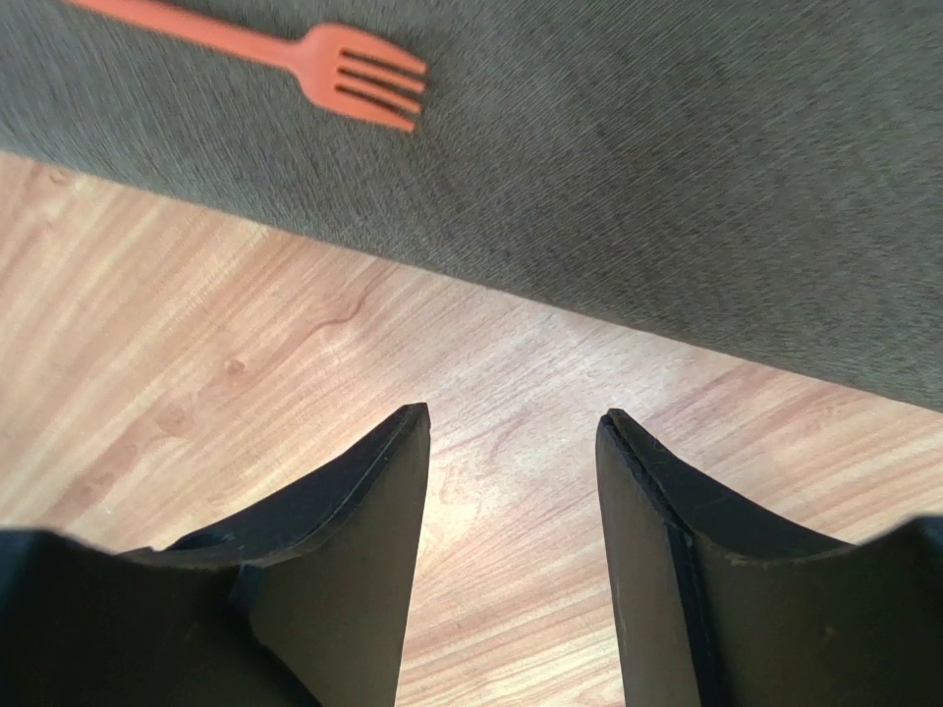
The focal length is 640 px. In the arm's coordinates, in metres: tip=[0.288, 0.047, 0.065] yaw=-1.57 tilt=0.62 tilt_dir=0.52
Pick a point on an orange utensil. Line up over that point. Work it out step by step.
Orange utensil: pixel (352, 70)
Spot straight below the gripper: (567, 354)
Offset right in the picture ≈ -0.063 m
Offset up in the picture ≈ 0.082 m
Picture right, in the arm's axes = (cos(yaw), sin(yaw)) = (cos(-1.57), sin(-1.57)) = (0.001, -1.000)
Picture up, in the arm's axes = (-sin(yaw), cos(yaw)) = (1.000, 0.001)
Move = offset right · picture right + offset up · picture up = -0.063 · (0.001, -1.000) + 0.082 · (1.000, 0.001) = (0.082, 0.063) m
Goal = tip + move = (0.288, 0.047) + (0.082, 0.063) = (0.370, 0.110) m
Distance to move = √(0.082² + 0.063²) = 0.103 m
Lined up to begin with (within 0.02 m)? 0.103 ≥ 0.02, so no
